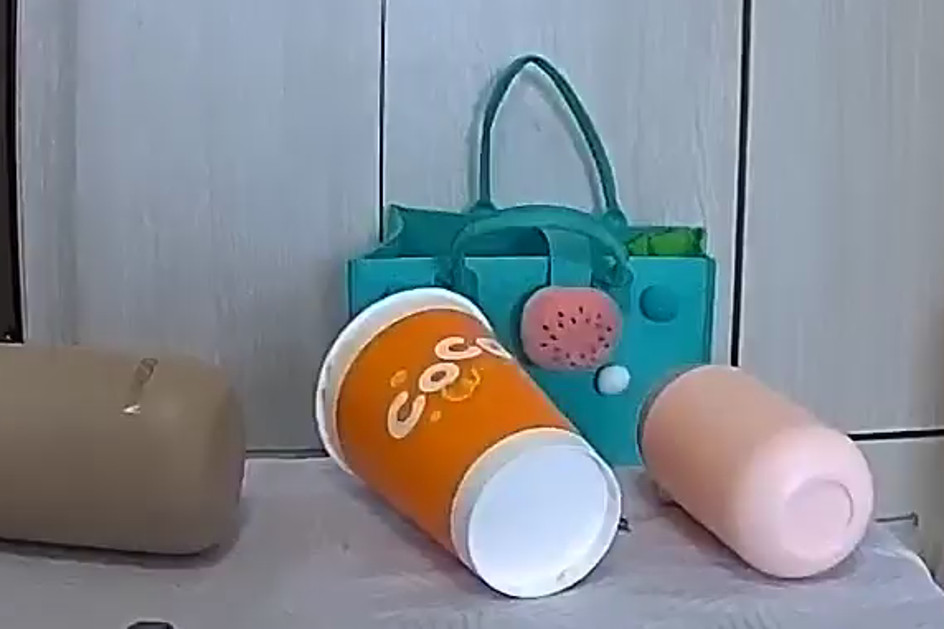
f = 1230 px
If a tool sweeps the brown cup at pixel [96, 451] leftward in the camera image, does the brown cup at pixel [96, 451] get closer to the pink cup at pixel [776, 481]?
No.
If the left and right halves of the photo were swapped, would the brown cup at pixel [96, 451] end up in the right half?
Yes.
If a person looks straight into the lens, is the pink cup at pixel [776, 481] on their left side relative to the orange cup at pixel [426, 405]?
Yes.
